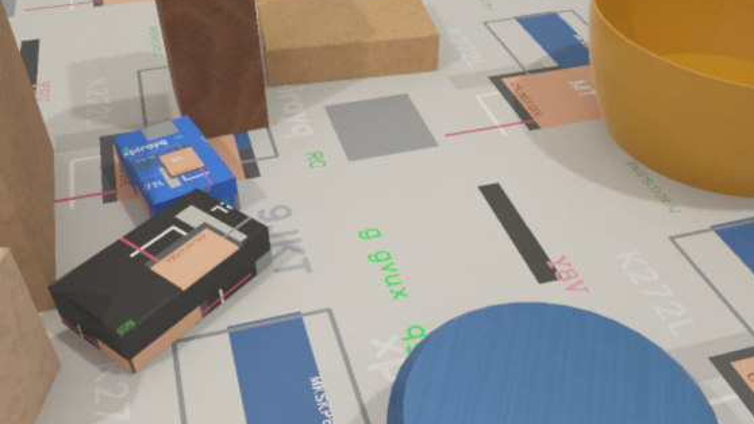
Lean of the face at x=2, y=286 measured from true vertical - 0 degrees
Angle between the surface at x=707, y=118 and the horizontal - 79 degrees
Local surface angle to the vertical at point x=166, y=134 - 90 degrees
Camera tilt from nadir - 50 degrees
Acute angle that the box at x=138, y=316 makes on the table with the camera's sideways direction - 53 degrees
